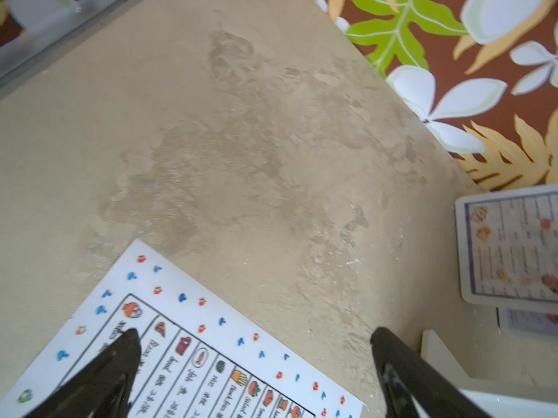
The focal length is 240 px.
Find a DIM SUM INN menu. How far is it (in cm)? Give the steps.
Pixel: (527, 233)
Opposite edges: (527, 188), (527, 310)
Span in pixels = 310 − 188 = 122 px
Actual span ≈ 16.6 cm
Depth = focal length × actual span ÷ span in pixels = 240 × 16.6 ÷ 122 = 32.7 cm
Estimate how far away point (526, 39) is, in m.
0.323
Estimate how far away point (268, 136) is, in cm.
28.9
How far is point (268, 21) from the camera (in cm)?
32.8
